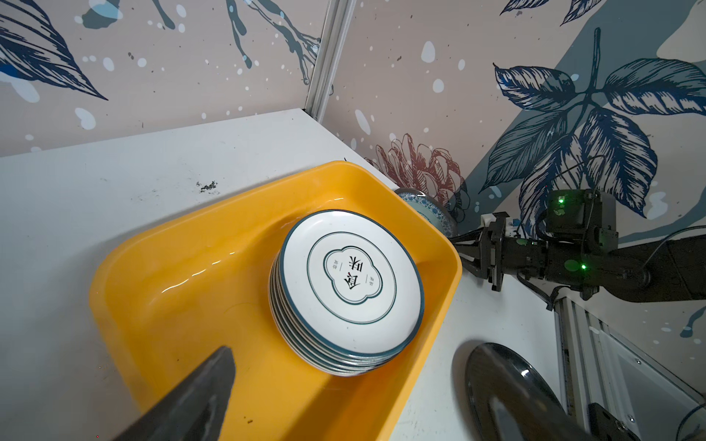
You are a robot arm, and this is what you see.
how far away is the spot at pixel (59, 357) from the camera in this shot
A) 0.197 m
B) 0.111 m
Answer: A
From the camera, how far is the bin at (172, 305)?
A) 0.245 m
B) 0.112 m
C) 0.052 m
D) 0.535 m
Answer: A
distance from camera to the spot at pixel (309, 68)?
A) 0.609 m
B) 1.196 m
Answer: A
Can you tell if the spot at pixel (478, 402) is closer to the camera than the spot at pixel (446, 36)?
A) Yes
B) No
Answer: A
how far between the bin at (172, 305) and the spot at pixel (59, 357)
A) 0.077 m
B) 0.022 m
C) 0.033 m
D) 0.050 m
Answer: A
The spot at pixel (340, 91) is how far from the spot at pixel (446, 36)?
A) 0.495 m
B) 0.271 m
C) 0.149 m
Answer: B
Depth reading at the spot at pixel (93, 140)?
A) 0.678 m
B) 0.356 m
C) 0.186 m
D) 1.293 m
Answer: B
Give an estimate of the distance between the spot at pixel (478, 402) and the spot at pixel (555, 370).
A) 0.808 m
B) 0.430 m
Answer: B
